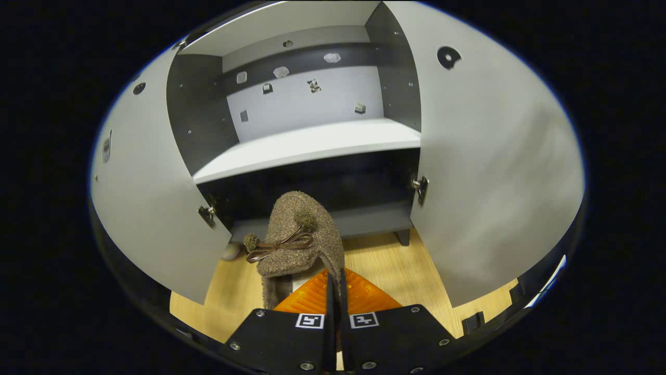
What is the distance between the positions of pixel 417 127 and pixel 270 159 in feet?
0.939

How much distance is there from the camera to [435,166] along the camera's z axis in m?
0.215

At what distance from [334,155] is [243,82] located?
460mm

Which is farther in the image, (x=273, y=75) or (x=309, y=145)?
(x=273, y=75)

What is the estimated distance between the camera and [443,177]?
200mm

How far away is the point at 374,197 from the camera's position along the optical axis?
0.486 meters

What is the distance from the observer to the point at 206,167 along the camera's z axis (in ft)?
1.016

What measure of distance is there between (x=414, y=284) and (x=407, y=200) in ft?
0.943

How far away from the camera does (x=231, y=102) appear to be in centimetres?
40.1

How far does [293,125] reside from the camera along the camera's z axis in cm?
47.9

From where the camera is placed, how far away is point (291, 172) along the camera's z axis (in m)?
0.606

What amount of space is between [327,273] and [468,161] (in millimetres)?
197

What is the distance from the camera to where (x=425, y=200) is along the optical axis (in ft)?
0.879

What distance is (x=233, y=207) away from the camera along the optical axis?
425mm

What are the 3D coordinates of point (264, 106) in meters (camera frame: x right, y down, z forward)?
(-0.221, -0.305, 0.429)

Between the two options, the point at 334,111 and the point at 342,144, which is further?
the point at 334,111

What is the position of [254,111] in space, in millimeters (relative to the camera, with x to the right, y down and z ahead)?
(-258, -293, 435)

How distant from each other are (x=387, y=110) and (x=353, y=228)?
1.289 feet

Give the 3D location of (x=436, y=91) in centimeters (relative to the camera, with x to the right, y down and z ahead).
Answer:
(13.4, -14.8, 14.8)

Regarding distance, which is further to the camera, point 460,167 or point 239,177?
point 239,177

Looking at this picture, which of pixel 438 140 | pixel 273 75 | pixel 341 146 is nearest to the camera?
pixel 438 140

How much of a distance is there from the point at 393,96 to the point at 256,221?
53.6cm

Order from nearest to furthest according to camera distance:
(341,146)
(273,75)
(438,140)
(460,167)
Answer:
(460,167), (438,140), (341,146), (273,75)
